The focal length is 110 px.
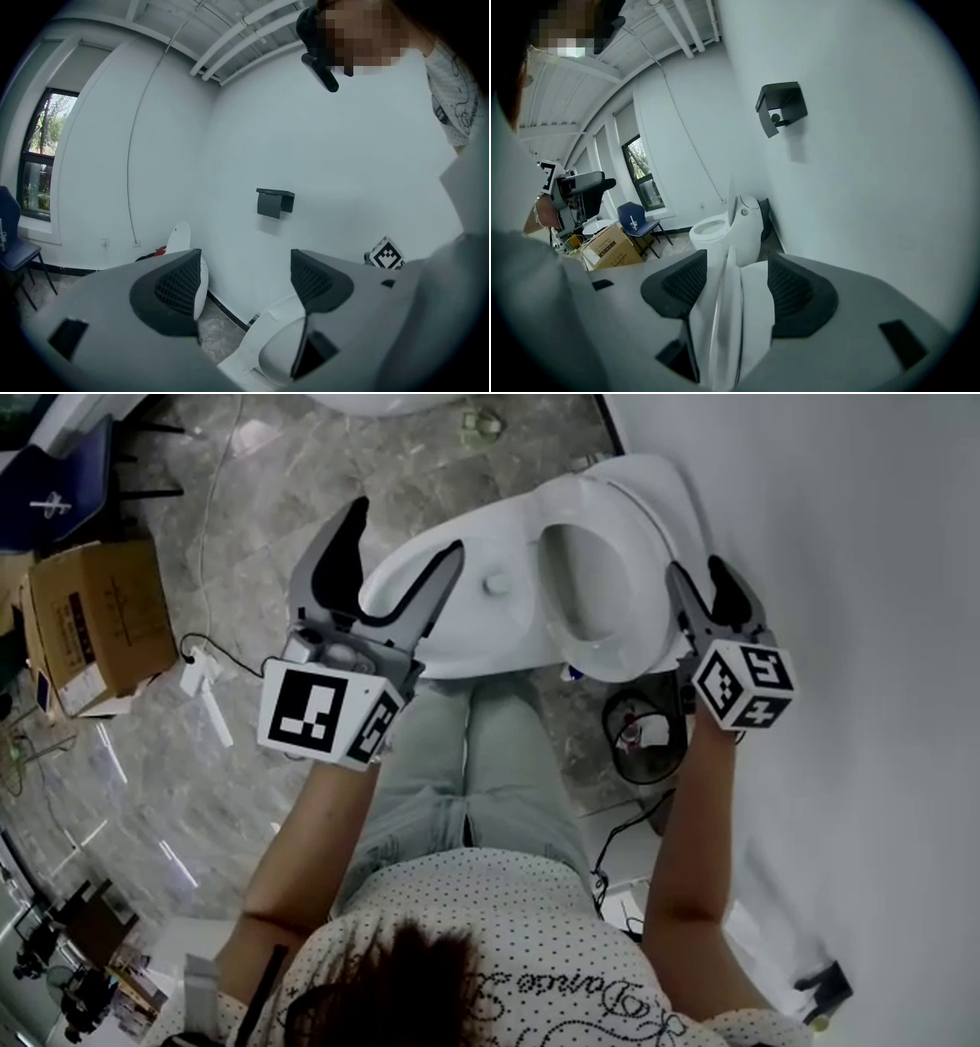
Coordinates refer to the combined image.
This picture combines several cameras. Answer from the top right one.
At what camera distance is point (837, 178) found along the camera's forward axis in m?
0.215

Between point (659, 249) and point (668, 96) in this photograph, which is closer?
point (668, 96)

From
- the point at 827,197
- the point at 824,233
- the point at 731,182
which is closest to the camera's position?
the point at 827,197

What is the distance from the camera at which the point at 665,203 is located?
167.1 cm

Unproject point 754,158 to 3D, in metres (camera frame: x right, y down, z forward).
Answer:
(0.232, -0.460, 1.390)

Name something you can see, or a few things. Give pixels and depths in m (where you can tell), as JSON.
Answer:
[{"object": "seat", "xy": [718, 307]}, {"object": "blue chair", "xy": [636, 218], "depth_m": 1.343}, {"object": "broader white panel", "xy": [754, 307]}]

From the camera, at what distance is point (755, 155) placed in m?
1.372

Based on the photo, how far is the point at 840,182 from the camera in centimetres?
21.1

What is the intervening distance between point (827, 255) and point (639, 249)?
6.910ft

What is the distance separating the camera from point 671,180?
1.551 m

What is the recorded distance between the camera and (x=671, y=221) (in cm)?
177.9

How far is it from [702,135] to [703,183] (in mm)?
631

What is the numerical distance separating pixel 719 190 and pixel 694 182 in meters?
0.362

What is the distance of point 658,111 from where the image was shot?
121.8 centimetres

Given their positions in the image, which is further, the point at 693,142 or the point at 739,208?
the point at 693,142

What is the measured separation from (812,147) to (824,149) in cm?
5.7

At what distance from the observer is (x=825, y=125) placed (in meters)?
0.201

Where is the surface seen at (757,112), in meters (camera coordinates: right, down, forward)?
(0.081, -0.314, 0.375)
